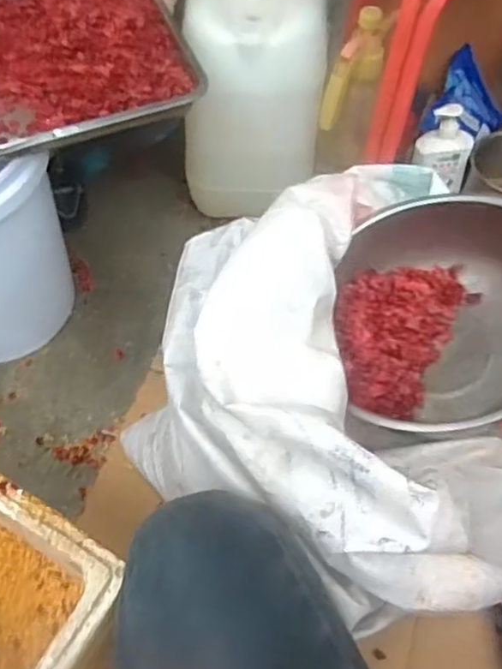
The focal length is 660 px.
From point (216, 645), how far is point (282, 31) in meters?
0.929

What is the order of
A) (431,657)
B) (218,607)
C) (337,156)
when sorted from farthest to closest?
1. (337,156)
2. (431,657)
3. (218,607)

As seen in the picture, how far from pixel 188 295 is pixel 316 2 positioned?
0.625 meters

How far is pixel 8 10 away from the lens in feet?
3.516

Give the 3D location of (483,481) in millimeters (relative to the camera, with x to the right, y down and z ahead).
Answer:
(212, 139, 620)

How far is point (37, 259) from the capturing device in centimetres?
106.9

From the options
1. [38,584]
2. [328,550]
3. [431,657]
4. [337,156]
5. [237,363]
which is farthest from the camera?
[337,156]

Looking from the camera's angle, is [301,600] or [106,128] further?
[106,128]

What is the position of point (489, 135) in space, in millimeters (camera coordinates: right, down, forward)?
(440, -363, 1324)

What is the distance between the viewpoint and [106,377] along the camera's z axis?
1.184 meters

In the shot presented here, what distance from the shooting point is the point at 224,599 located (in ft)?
1.403

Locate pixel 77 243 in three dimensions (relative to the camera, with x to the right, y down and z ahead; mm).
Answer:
(-368, -184, 1382)

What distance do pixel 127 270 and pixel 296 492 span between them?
2.939 ft

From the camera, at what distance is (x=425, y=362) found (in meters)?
0.717

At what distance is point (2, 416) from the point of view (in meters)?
1.099

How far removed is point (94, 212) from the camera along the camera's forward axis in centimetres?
144.2

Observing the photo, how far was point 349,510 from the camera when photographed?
0.492 metres

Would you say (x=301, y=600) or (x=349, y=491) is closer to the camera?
(x=301, y=600)

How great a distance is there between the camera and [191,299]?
70.4cm

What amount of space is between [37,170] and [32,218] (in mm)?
84

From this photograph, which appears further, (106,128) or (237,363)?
(106,128)

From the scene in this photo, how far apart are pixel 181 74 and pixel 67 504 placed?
66.6 centimetres

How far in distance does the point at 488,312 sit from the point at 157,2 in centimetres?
71.5
